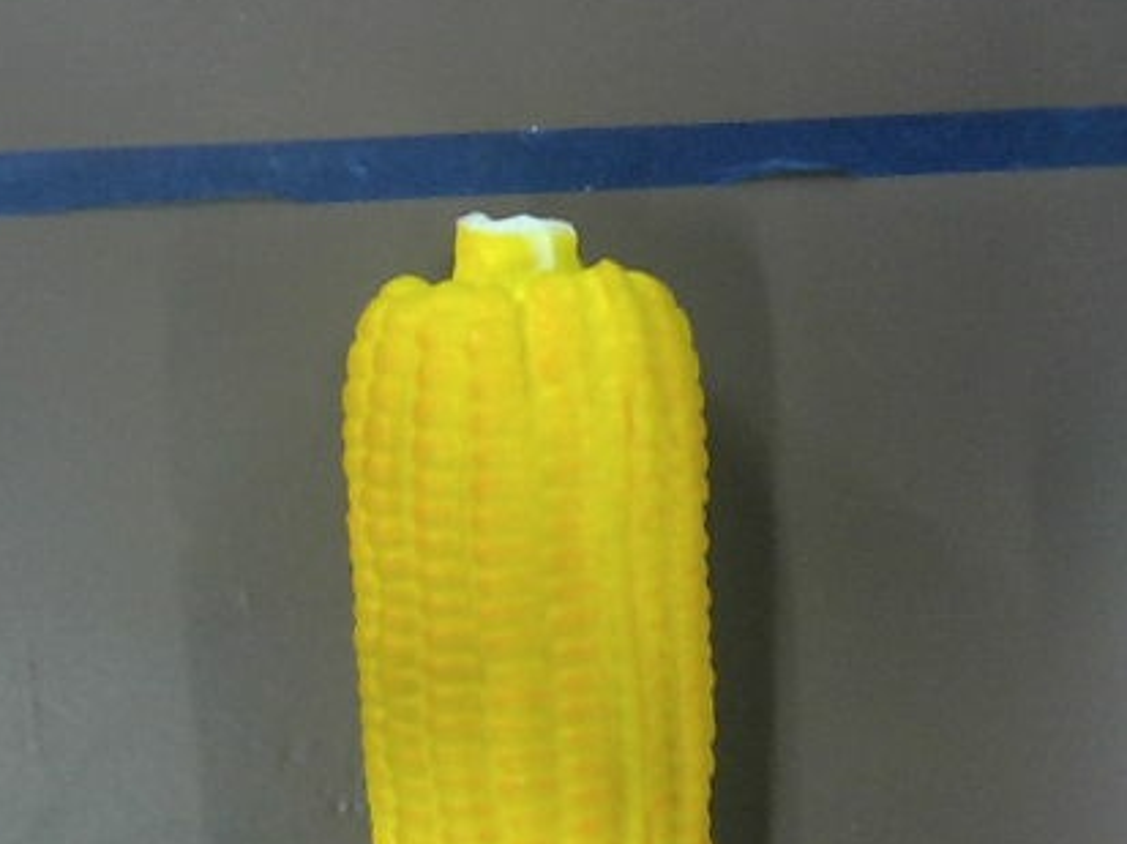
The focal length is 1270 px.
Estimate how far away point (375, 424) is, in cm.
16.7
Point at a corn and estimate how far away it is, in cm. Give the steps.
Position in the image: (525, 413)
Endpoints: (361, 672), (708, 662)
Apparent span = √((708 - 361)² + (672 - 662)²) = 347 px
Real span ≈ 4.7 cm
Distance from the camera = focal length × real span / apparent span = 1270 × 4.7 / 347 = 17.2 cm
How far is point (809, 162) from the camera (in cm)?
20.4
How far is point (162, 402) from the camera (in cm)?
19.9
